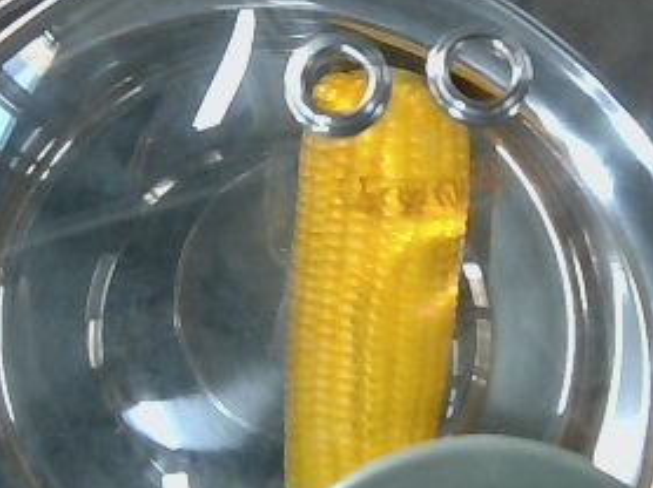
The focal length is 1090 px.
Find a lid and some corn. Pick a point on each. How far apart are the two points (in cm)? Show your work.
Lid: pixel (341, 174), depth: about 28.6 cm
Corn: pixel (384, 191), depth: about 28.3 cm
Difference in the image plane: about 1.2 cm
Depth difference = 28.6 - 28.3 = 0.3 cm
Straight-line distance = sqrt(difference in the image plane^2 + depth difference^2) = sqrt(1.2^2 + 0.3^2) = 1.2 cm
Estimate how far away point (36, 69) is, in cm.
19.9
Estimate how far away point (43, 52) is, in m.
0.196
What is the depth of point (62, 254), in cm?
24.7
